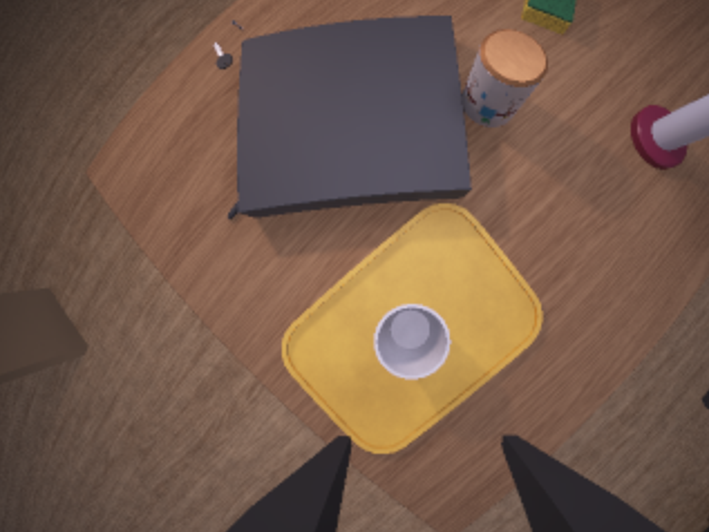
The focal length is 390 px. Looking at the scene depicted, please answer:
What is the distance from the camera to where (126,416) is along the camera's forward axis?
1343mm

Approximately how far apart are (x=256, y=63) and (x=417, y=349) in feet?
1.240

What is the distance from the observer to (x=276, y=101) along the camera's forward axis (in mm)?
399

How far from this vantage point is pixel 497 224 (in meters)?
0.421

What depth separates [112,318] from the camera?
134.4 centimetres

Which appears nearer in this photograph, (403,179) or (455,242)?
(403,179)

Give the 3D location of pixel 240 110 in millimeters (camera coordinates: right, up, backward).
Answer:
(-131, 175, -404)

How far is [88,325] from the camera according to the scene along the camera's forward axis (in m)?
1.363

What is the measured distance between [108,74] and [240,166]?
1576 mm

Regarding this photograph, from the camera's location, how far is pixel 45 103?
55.83 inches

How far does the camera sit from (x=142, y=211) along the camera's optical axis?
1.558 feet

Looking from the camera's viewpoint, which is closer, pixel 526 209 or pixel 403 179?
pixel 403 179

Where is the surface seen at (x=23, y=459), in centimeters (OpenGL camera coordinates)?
(-196.0, -96.0, -146.0)

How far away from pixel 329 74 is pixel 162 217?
0.274 meters

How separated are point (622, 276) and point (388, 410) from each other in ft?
1.111

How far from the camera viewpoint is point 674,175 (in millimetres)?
390
